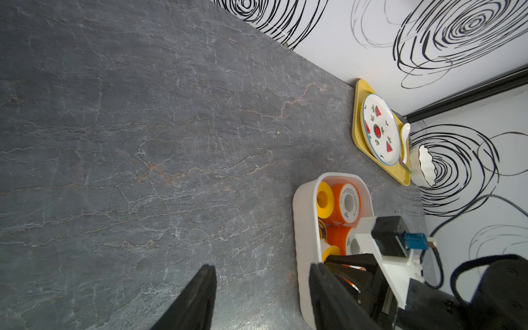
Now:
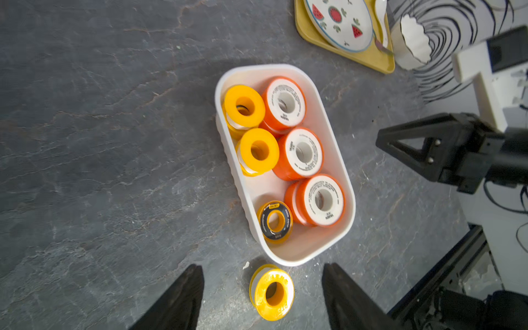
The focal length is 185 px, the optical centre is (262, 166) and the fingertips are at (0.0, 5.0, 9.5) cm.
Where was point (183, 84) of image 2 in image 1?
[275, 162]
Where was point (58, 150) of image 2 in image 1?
[186, 199]
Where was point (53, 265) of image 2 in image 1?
[157, 305]
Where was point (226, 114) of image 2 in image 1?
[315, 204]
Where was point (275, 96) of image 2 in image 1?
[343, 196]
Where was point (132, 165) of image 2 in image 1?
[230, 223]
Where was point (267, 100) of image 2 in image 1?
[339, 198]
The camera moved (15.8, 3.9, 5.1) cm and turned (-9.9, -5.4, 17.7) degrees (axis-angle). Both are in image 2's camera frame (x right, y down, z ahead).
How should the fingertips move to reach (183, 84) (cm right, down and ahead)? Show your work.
Match in image 1: (275, 162)
Lens distortion: small
Without the rotation = (275, 162) rotated by (9.9, 5.4, -17.7) degrees = (286, 123)
Disparity in x = 286 − 183 = 103 px
Pixels from centre = 286 − 262 = 24 px
Depth = (focal length × move right − pixels from centre × move ahead) ÷ disparity = (185 × 15.8 − 24 × 5.1) ÷ 103 = (2923 − 122.4) ÷ 103 = 2800.6 ÷ 103 = 27.2 cm
Right of the camera ≈ -11.6 cm
Down from the camera ≈ -11.5 cm
Offset = (right, down, depth) − fingertips = (-11.6, -11.5, 27.2) − (0.0, 5.0, 9.5) = (-11.6, -16.5, 17.7) cm
If I closed now, would that point be between the fingertips? no
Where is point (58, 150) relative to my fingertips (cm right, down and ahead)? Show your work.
Match in image 1: (186, 199)
Lens distortion: small
Without the rotation = (186, 199) rotated by (9.9, 5.4, -17.7) degrees = (215, 184)
Disparity in x = 215 − 58 = 157 px
Pixels from centre = 215 − 262 = -47 px
Depth = (focal length × move right − pixels from centre × move ahead) ÷ disparity = (185 × 15.8 − (-47) × 5.1) ÷ 157 = (2923 − (-239.7)) ÷ 157 = 3162.7 ÷ 157 = 20.1 cm
Right of the camera = (x − centre x) × depth ÷ focal length = (58 − 262) × 20.1 ÷ 185 = -22.2 cm
Down from the camera = (y − centre y) × depth ÷ focal length = (150 − 166) × 20.1 ÷ 185 = -1.7 cm
Offset = (right, down, depth) − fingertips = (-22.2, -1.7, 20.1) − (0.0, 5.0, 9.5) = (-22.2, -6.7, 10.6) cm
If I closed now, would that point be between the fingertips? no
